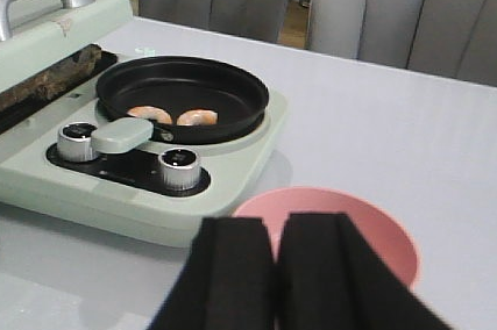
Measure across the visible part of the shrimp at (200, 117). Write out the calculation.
Actual span ≈ 3.5 cm
Endpoints: (178, 117), (217, 117)
Span in the image = 217 - 178 = 39 px
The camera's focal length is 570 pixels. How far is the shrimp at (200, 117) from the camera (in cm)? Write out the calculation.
Depth = focal length * actual span / span in the image = 570 * 3.5 / 39 = 51.2 cm
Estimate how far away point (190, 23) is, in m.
1.85
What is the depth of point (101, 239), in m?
0.46
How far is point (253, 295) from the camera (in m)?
0.09
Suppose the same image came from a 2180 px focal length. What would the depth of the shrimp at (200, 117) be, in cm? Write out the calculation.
Depth = focal length * actual span / span in the image = 2180 * 3.5 / 39 = 195.6 cm
